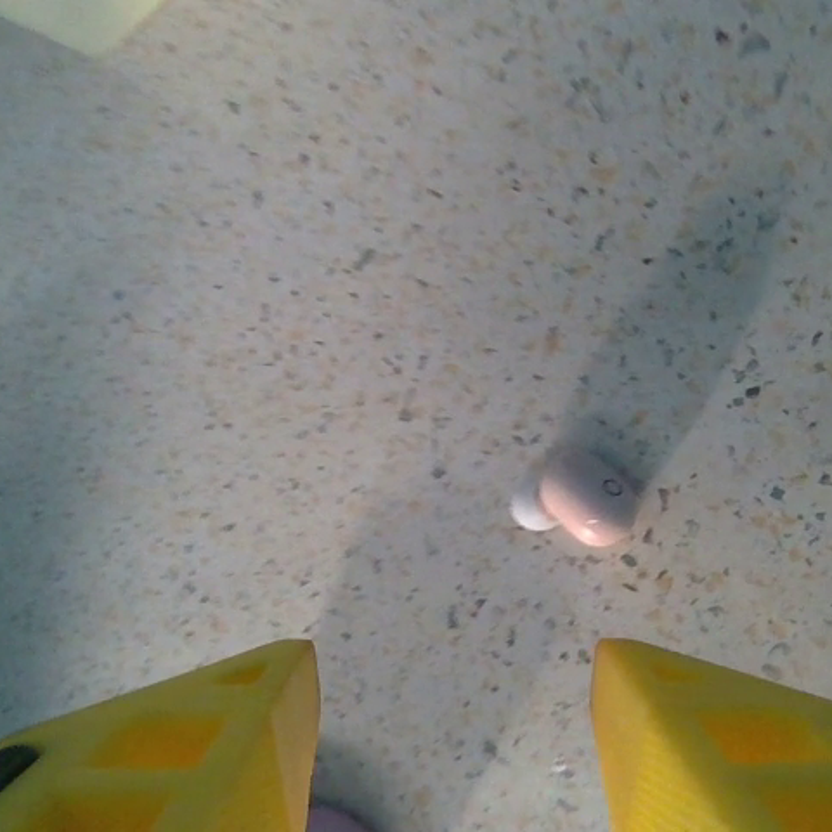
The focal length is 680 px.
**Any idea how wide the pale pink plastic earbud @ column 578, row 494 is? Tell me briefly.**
1.7 centimeters

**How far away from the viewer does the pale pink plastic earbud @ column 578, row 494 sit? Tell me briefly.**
13.8 centimeters or so.

